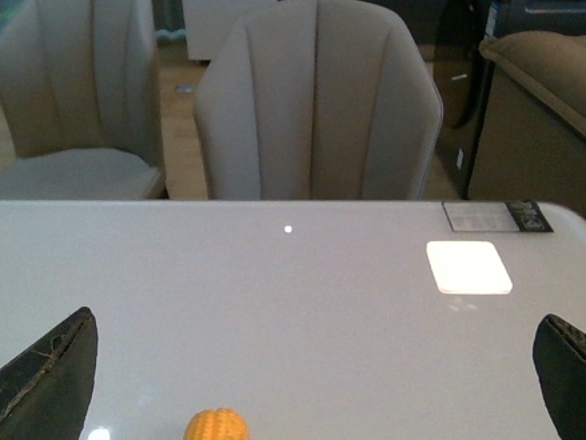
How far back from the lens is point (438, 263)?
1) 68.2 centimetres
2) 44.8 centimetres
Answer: 1
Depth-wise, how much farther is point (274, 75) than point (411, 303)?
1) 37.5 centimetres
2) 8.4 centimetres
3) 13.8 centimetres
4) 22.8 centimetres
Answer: 1
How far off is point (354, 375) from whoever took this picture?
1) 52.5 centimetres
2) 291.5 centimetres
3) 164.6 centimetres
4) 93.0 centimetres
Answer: 1
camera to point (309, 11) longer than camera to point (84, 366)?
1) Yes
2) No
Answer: 1
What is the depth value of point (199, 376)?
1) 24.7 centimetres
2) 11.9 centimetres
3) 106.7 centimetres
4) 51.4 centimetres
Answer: 4
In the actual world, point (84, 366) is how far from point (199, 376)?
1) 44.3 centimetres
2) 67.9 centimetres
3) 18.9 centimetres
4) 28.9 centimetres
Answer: 1
